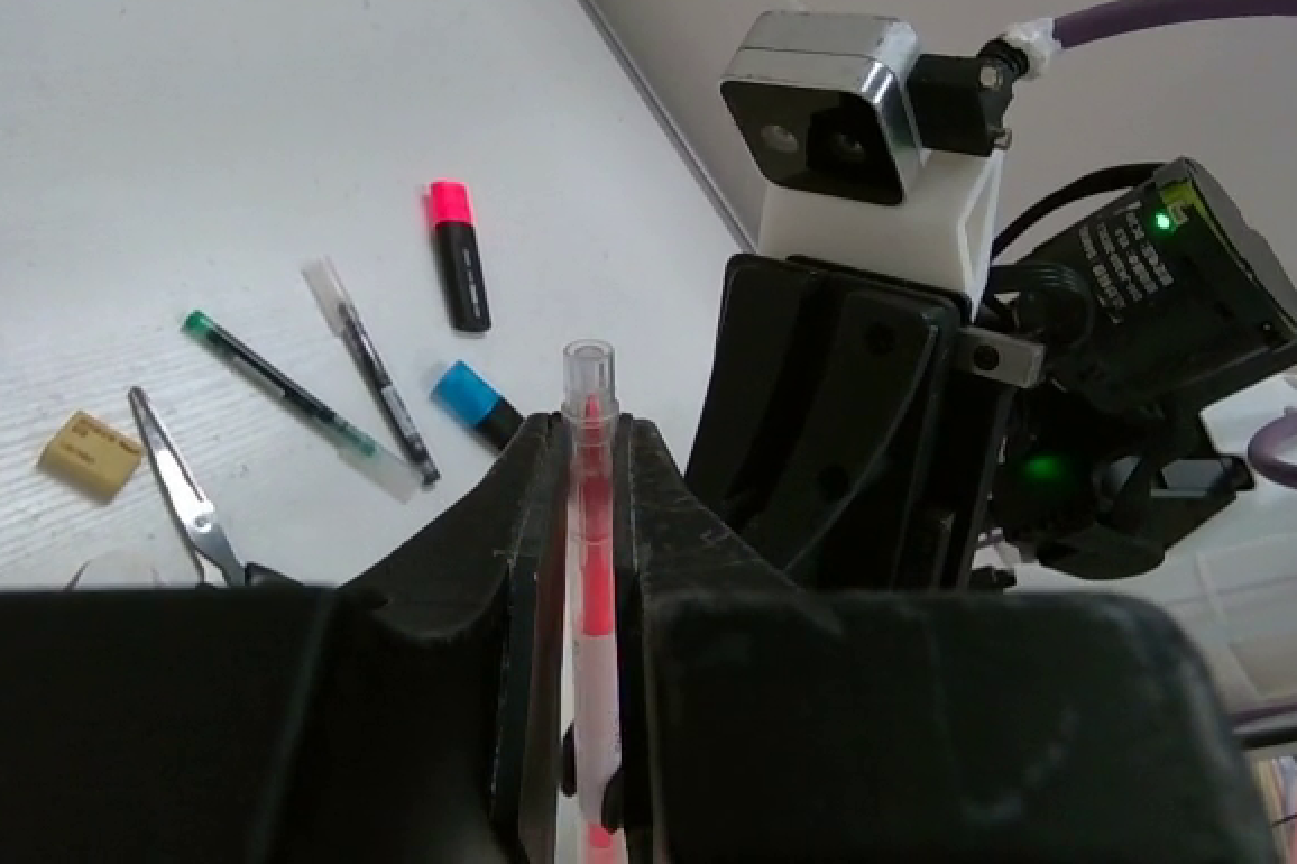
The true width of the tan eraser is 33 millimeters.
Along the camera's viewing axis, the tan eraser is 360 millimeters out.
